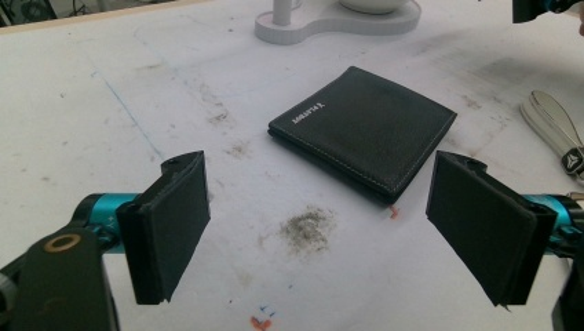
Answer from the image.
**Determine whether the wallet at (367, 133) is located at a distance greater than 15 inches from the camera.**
No.

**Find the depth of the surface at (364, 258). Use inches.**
About 6.2 inches.

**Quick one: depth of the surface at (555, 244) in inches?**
About 2.8 inches.

